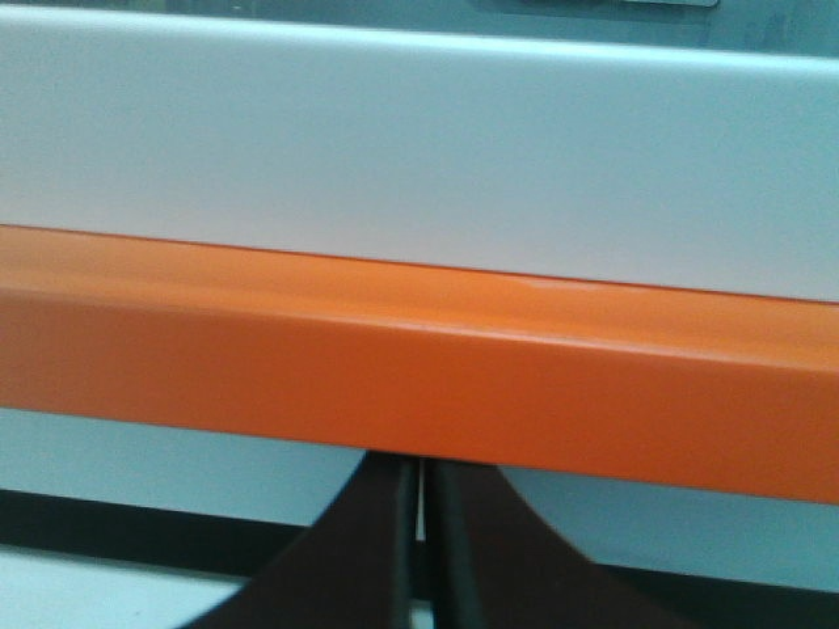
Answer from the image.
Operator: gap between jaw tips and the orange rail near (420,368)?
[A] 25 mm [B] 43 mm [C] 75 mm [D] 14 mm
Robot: A
